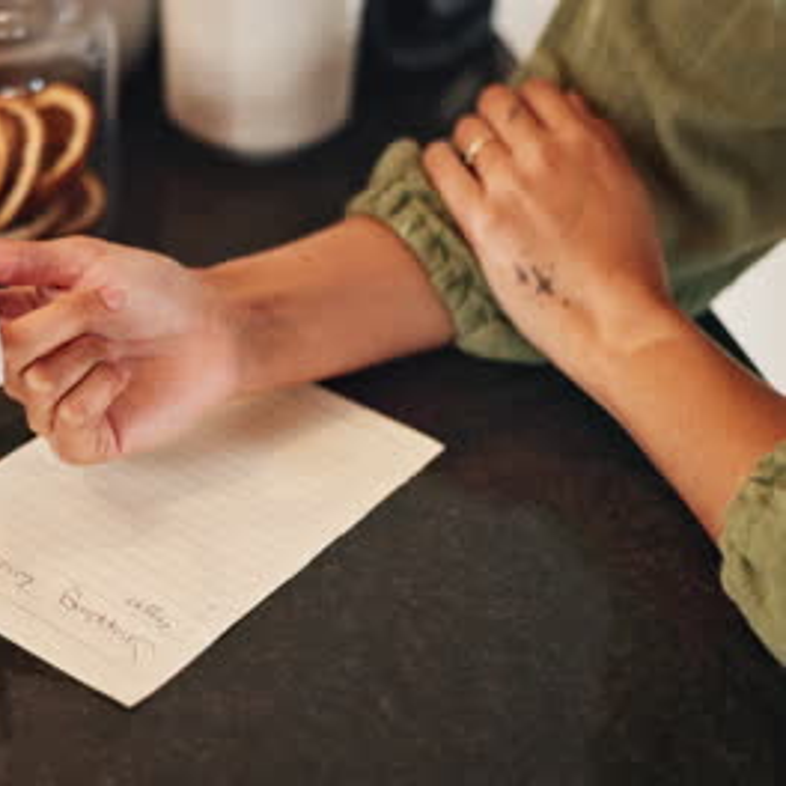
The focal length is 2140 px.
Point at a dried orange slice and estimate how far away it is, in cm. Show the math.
Location: (19, 165)
Opposite edges: (7, 224), (25, 102)
Size in pixels = √((25 - 7)² + (224 - 102)²) = 123 px
Physical size ≈ 6.2 cm
Depth = focal length × physical size / size in pixels = 2140 × 6.2 / 123 = 107.9 cm
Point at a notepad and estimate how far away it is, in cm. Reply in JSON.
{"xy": [156, 537], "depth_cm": 91.3}
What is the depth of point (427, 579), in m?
0.90
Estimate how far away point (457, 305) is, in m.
1.02
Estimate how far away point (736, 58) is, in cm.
96.7
